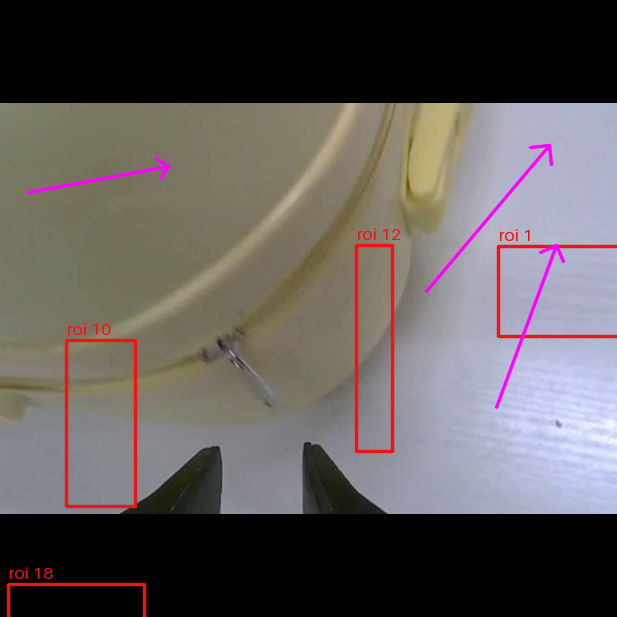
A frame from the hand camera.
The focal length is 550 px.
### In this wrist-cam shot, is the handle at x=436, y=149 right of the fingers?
yes

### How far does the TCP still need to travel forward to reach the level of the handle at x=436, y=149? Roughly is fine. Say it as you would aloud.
ten centimetres

